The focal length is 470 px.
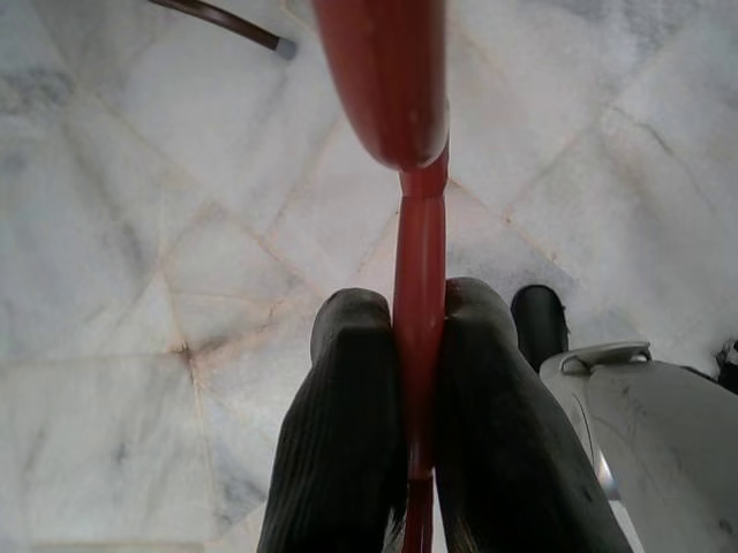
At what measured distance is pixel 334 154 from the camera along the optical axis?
669mm

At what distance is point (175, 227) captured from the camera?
2.392ft

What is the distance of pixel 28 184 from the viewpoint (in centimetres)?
80.0

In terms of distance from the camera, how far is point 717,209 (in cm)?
58.5

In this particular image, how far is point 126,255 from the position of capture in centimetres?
75.3

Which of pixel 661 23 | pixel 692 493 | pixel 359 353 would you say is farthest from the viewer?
pixel 661 23

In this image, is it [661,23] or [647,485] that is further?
[661,23]

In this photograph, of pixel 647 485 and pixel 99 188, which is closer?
pixel 647 485

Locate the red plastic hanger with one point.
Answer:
(418, 264)

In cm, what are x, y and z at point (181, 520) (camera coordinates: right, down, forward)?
(-31.1, 39.5, 75.4)

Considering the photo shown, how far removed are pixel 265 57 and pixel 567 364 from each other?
0.590m

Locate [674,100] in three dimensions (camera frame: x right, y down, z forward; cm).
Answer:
(38.0, -22.3, 58.7)

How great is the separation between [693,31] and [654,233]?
0.253m

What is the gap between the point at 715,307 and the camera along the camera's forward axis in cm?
59.0

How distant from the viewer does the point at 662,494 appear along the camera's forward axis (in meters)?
0.199

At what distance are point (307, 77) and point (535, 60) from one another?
31.4 centimetres

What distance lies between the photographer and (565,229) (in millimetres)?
617
